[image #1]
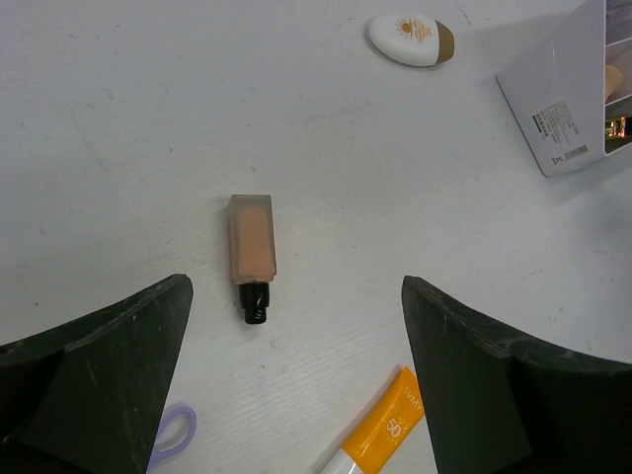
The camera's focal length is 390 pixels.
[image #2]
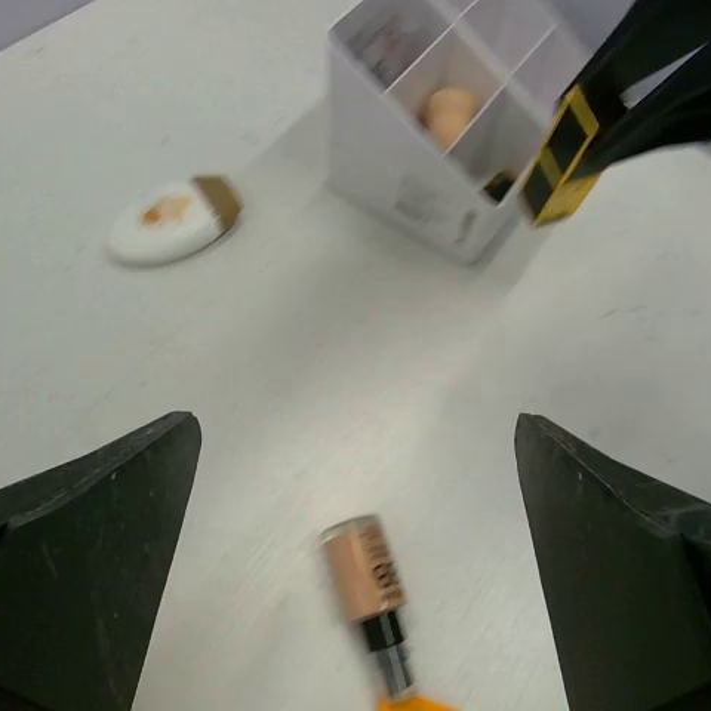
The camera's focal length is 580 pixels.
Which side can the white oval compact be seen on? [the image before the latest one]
right
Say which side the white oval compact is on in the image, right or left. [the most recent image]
left
